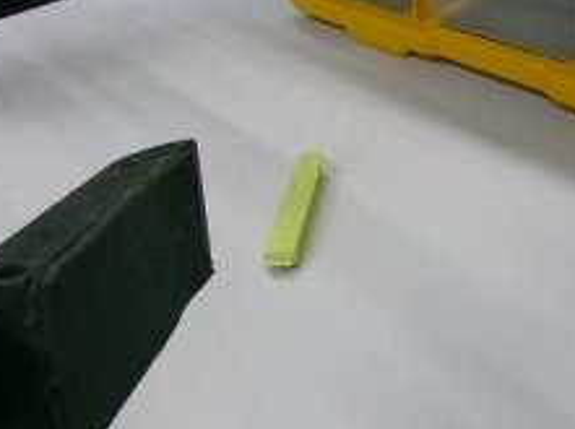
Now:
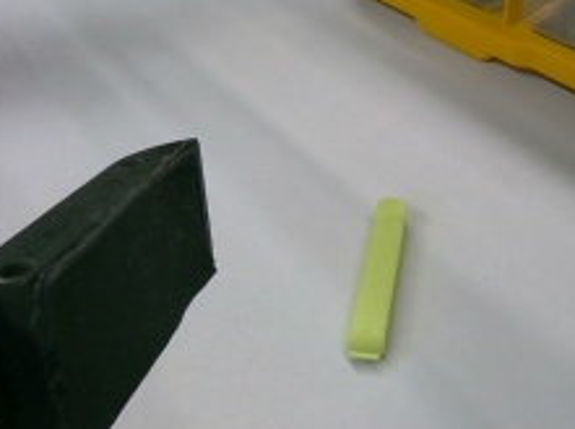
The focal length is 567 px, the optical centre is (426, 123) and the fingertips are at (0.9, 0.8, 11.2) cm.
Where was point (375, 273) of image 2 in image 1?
[291, 203]
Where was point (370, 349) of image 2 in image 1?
[283, 257]
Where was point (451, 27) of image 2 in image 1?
[374, 30]
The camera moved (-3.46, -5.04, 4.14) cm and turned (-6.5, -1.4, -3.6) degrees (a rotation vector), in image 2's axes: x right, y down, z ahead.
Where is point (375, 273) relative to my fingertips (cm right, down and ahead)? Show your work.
In image 1: (291, 203)
Lens distortion: small
Without the rotation = (291, 203) rotated by (6.5, 1.4, 3.6) degrees = (304, 130)
Parallax in y = 130 - 273 = -143 px
Pixels from centre = 130 - 123 = 7 px
Depth = (focal length × move down - pixels from centre × move ahead) / parallax = (567 × (-5.04) - 7 × 4.14) / (-143) = (-2857.68 - 28.98) / (-143) = -2886.66 / (-143) = 20.2 cm
Right of the camera = (x - centre x) × depth / focal length = (375 - 426) × 20.2 / 567 = -1.8 cm
Down from the camera = (y - centre y) × depth / focal length = (273 - 123) × 20.2 / 567 = 5.3 cm
From the fingertips = (right, down, depth) - fingertips = (-1.8, 5.3, 20.2) - (0.9, 0.8, 11.2) = (-2.7, 4.5, 9.0) cm
If I closed now, would that point be between the fingertips? no
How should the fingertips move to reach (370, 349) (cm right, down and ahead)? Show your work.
In image 1: (283, 257)
Lens distortion: small
Without the rotation = (283, 257) rotated by (6.5, 1.4, 3.6) degrees = (294, 182)
Parallax in y = 182 - 349 = -167 px
Pixels from centre = 182 - 123 = 59 px
Depth = (focal length × move down - pixels from centre × move ahead) / parallax = (567 × (-5.04) - 59 × 4.14) / (-167) = (-2857.68 - 244.26) / (-167) = -3101.94 / (-167) = 18.6 cm
Right of the camera = (x - centre x) × depth / focal length = (370 - 426) × 18.6 / 567 = -1.8 cm
Down from the camera = (y - centre y) × depth / focal length = (349 - 123) × 18.6 / 567 = 7.4 cm
From the fingertips = (right, down, depth) - fingertips = (-1.8, 7.4, 18.6) - (0.9, 0.8, 11.2) = (-2.7, 6.6, 7.4) cm
If I closed now, would that point be between the fingertips? no
